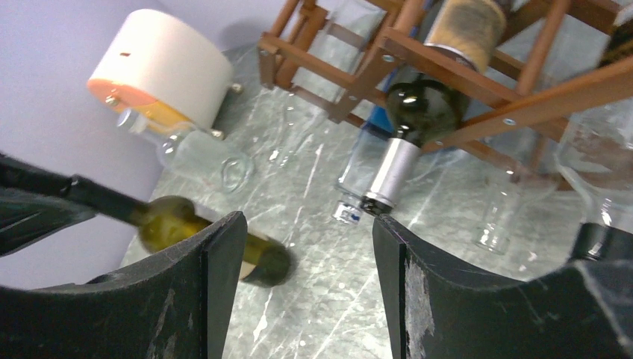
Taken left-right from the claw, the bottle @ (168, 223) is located 6.1 inches to the left.
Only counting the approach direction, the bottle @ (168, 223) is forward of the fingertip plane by 3.8 inches.
